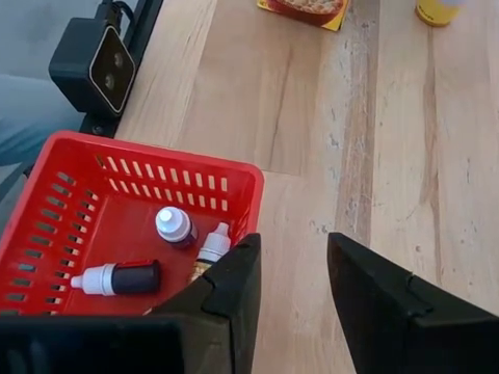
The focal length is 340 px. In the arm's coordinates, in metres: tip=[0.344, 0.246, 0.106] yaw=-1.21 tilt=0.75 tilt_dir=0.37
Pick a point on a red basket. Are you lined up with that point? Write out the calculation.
Red basket: pixel (150, 177)
Going straight down, the gripper lands at: (279, 285)
Gap right in the image ≈ -0.074 m
Gap up in the image ≈ 0.055 m
Image right, in the arm's axes = (cos(yaw), sin(yaw)) = (cos(-1.21), sin(-1.21)) = (0.353, -0.936)
Image up, in the arm's axes = (-sin(yaw), cos(yaw)) = (0.936, 0.353)
Move = gap right × image right + gap up × image up = -0.074 × (0.353, -0.936) + 0.055 × (0.936, 0.353) = (0.025, 0.089) m
Target = tip + move = (0.344, 0.246) + (0.025, 0.089) = (0.369, 0.335) m
Distance to move = √(0.025² + 0.089²) = 0.092 m
Lined up (within 0.02 m)? 0.092 ≥ 0.02, so no
